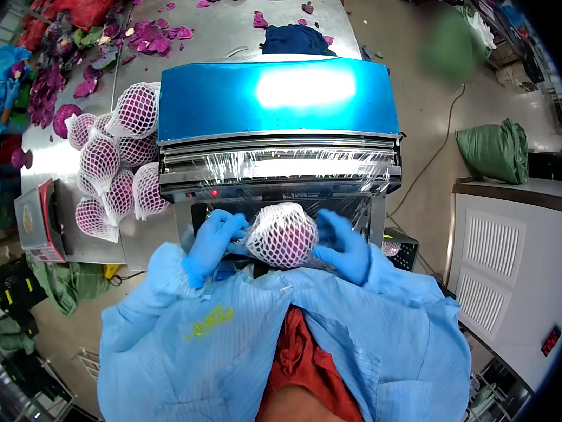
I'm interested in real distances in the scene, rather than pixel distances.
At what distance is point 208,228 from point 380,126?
37.7cm

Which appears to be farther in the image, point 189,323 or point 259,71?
point 259,71

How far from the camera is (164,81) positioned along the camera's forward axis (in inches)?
13.27

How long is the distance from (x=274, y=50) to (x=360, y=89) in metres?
0.271

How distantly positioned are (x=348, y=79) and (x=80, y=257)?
97.1 centimetres

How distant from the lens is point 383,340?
0.619ft

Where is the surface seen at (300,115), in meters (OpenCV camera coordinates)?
(0.039, -0.176, 0.371)

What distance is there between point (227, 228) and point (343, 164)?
0.783 ft

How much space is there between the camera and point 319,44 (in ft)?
1.533

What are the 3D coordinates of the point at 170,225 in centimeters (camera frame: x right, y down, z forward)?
(-30.9, 4.2, 55.2)

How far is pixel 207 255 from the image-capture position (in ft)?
0.998

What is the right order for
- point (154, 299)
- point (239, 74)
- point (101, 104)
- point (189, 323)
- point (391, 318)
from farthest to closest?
point (101, 104) > point (239, 74) > point (154, 299) > point (189, 323) > point (391, 318)

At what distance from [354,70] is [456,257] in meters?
1.665

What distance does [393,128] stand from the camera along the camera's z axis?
15.01 inches

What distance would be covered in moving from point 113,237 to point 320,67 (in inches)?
26.63

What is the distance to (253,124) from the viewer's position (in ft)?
1.200

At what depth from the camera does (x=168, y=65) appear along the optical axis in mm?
468

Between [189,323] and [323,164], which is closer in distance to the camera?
[189,323]

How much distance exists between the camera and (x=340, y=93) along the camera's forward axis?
36.5 cm

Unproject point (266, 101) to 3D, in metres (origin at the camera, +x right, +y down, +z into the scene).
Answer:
(-0.022, -0.200, 0.359)

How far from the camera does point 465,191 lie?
122.7 centimetres

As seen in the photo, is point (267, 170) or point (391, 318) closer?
point (391, 318)

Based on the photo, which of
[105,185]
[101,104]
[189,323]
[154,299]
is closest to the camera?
[189,323]
